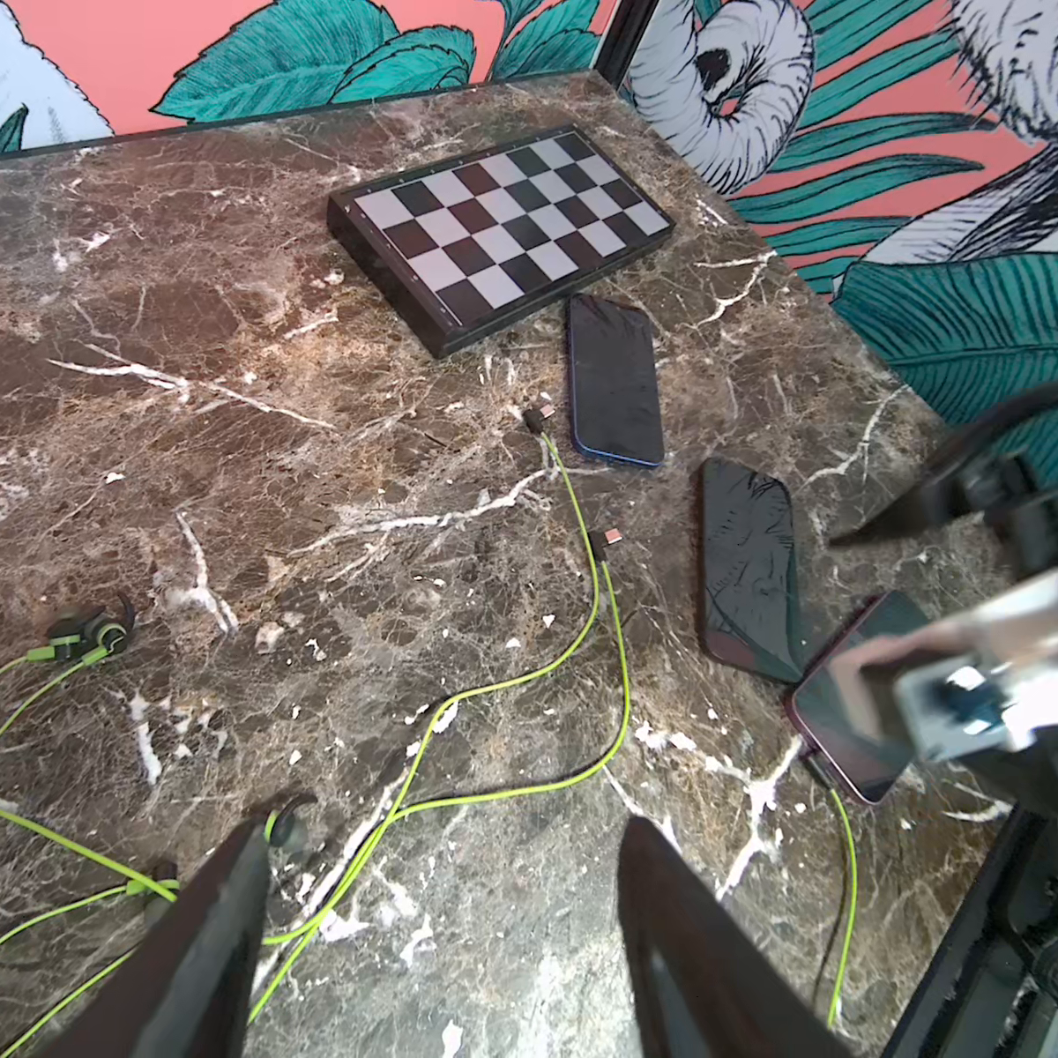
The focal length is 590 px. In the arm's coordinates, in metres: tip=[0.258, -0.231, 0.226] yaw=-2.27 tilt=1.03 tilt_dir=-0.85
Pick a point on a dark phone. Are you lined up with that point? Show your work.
Dark phone: at (610, 332)
Where the gripper would land, going straight down: (326, 880)
Error right in the picture ≈ 0.189 m
Error up in the picture ≈ 0.359 m
Picture right, in the arm's axes = (cos(yaw), sin(yaw)) = (cos(-2.27), sin(-2.27)) = (-0.644, -0.765)
Picture up, in the arm's axes = (-sin(yaw), cos(yaw)) = (0.765, -0.644)
Move = error right × picture right + error up × picture up = 0.189 × (-0.644, -0.765) + 0.359 × (0.765, -0.644) = (0.153, -0.376) m
Target = tip + move = (0.258, -0.231) + (0.153, -0.376) = (0.411, -0.607) m
Length of the move = √(0.153² + (-0.376)²) = 0.406 m
Lined up (within 0.02 m)? 0.406 ≥ 0.02, so no
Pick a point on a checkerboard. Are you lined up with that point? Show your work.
Checkerboard: at (487, 233)
Where the gripper would land, going straight down: (326, 880)
Error right in the picture ≈ 0.079 m
Error up in the picture ≈ 0.408 m
Picture right, in the arm's axes = (cos(yaw), sin(yaw)) = (cos(-2.27), sin(-2.27)) = (-0.644, -0.765)
Picture up, in the arm's axes = (-sin(yaw), cos(yaw)) = (0.765, -0.644)
Move = error right × picture right + error up × picture up = 0.079 × (-0.644, -0.765) + 0.408 × (0.765, -0.644) = (0.261, -0.323) m
Target = tip + move = (0.258, -0.231) + (0.261, -0.323) = (0.519, -0.554) m
Length of the move = √(0.261² + (-0.323)²) = 0.415 m
Lined up (within 0.02 m)? 0.415 ≥ 0.02, so no
